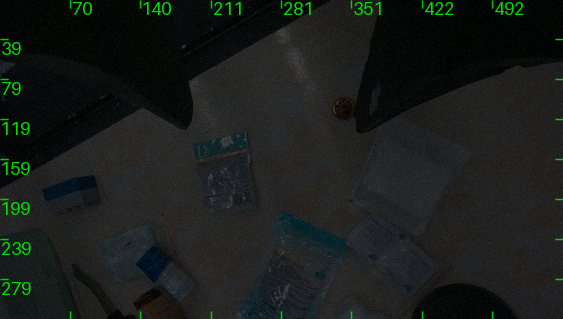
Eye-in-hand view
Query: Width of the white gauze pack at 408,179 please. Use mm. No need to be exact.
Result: 91 millimetres.
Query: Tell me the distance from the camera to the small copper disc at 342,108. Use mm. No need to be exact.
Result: 334 millimetres.
